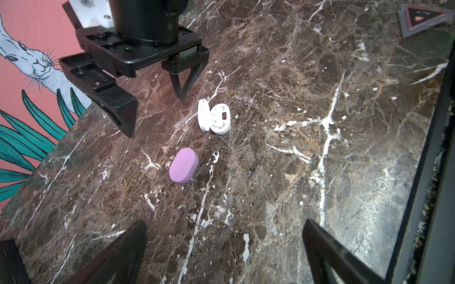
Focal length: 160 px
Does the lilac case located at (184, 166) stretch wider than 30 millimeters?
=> Yes
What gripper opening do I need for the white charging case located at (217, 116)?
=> Around 62 millimeters
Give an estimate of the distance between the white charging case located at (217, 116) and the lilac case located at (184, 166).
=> Around 104 millimeters
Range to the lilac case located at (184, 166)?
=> Around 275 millimeters
